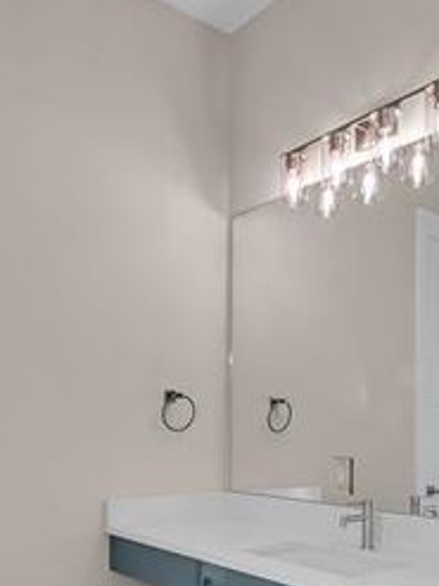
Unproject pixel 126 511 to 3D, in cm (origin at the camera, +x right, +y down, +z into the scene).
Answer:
(-34, 80, 246)

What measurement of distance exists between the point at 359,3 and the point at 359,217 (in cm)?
70

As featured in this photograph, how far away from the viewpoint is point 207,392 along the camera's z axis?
9.25 ft

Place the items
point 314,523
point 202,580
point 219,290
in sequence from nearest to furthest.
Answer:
point 202,580
point 314,523
point 219,290

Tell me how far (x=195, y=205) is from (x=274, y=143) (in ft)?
1.23

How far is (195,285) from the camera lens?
9.38 ft

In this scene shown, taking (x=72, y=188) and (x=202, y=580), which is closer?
(x=202, y=580)

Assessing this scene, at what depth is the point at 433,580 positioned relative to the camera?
5.37ft

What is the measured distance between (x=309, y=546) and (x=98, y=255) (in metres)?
1.25

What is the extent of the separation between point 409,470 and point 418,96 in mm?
1134

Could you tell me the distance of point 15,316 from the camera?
2320 mm

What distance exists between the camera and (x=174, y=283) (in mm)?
2787

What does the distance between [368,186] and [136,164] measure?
2.84 ft

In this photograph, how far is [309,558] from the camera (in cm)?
199

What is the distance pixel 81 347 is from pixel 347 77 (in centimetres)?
129

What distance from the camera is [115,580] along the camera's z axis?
2415 millimetres

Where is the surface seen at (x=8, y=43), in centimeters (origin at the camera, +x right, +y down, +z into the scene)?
(-70, -80, 247)

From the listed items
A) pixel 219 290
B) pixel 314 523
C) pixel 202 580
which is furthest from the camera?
pixel 219 290

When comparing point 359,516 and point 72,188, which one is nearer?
point 359,516

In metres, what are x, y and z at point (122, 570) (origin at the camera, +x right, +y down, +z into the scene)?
(-0.34, 0.98, 2.34)

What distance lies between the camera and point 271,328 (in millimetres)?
2761

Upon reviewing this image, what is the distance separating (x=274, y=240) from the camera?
9.19 feet

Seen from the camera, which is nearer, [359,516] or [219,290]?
[359,516]
